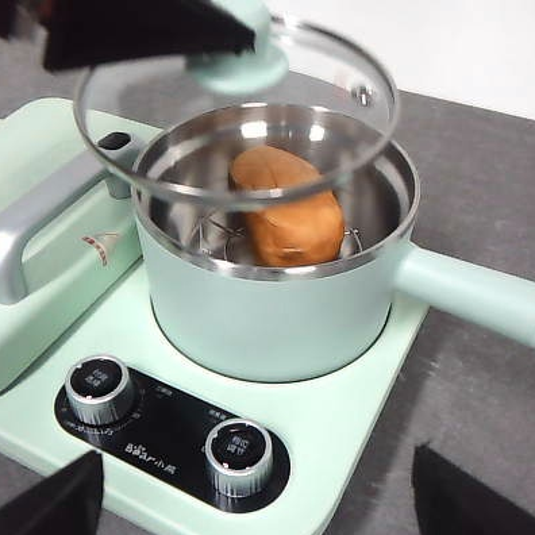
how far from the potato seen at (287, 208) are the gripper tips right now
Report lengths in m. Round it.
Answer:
0.22
